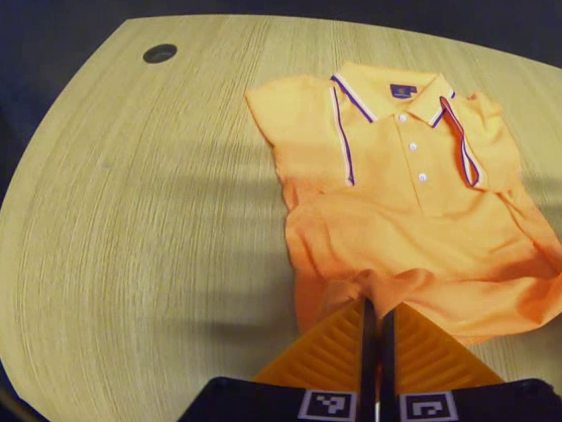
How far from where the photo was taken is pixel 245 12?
0.503 meters

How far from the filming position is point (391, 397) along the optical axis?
79 millimetres

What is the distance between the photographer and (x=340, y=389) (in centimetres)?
8.7

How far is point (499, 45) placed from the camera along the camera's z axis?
46.4 centimetres

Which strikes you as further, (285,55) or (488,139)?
(285,55)

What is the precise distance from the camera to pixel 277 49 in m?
0.456

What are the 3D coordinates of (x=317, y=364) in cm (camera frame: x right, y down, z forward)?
(0.8, 6.2, 10.2)

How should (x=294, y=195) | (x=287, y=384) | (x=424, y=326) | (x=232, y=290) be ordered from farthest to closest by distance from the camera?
(x=294, y=195), (x=232, y=290), (x=424, y=326), (x=287, y=384)

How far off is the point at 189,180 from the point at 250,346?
0.628ft

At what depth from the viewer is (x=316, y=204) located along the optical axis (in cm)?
30.7

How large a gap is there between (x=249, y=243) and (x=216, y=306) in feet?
0.236

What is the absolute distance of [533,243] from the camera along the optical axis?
0.270m

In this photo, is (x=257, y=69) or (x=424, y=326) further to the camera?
(x=257, y=69)

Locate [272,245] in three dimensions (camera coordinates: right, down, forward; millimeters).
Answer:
(-8, 36, 294)

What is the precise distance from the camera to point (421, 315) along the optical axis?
0.127m

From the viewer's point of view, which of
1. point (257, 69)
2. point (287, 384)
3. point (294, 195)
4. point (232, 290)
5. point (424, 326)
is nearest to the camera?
point (287, 384)

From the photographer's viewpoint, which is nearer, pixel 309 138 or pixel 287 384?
pixel 287 384

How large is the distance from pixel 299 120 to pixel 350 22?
13.06 inches

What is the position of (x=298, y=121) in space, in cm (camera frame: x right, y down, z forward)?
(1.7, -11.7, 36.4)

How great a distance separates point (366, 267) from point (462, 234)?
10.9 centimetres

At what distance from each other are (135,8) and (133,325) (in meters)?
0.626

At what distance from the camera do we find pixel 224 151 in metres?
0.349

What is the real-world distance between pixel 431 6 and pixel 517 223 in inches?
18.24
